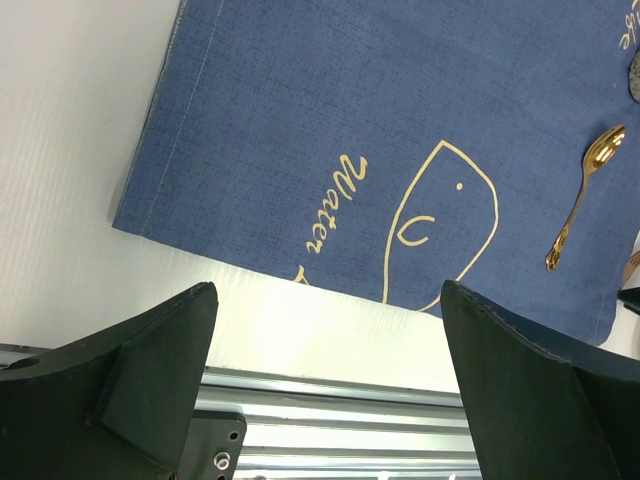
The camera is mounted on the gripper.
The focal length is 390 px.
Would you say the blue cloth at (378, 150) sits to the right of the claw?
1. No
2. Yes
Answer:
2
If the camera stays put, does the spoon at (603, 149) need to go right or left to end up horizontally centred?
1. right
2. left
Answer:
2
